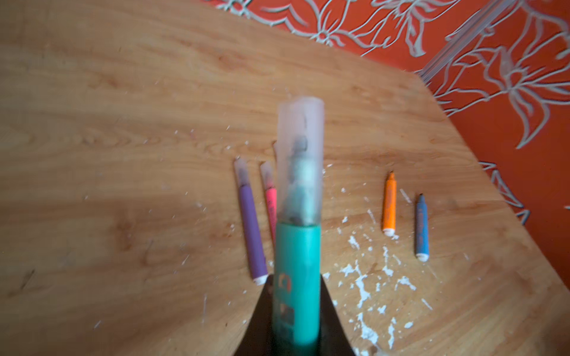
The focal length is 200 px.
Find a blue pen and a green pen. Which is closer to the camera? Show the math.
Blue pen: at (422, 241), depth ≈ 30.9 cm
Green pen: at (291, 343), depth ≈ 5.9 cm
Comparison: 5.9 < 30.9
Answer: green pen
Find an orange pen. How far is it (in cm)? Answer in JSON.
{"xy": [389, 223], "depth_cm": 30.1}
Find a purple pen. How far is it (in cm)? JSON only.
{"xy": [256, 256], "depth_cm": 20.5}
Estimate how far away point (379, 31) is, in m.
0.57
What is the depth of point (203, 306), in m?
0.18
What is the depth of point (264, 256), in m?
0.21
